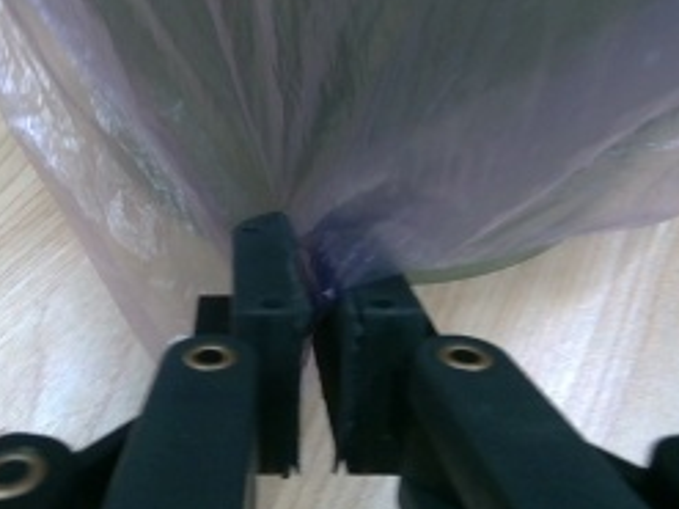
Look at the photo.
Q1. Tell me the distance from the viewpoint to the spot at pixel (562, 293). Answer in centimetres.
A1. I'd estimate 15.1 centimetres.

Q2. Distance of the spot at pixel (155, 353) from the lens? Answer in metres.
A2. About 0.128 metres from the camera.

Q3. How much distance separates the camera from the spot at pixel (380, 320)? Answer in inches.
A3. Approximately 3.3 inches.

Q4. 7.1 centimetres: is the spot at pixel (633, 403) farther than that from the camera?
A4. Yes

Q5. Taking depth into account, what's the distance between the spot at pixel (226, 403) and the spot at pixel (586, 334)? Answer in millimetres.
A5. Around 105 millimetres.

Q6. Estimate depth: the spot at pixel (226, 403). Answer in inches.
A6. That's 2.6 inches.

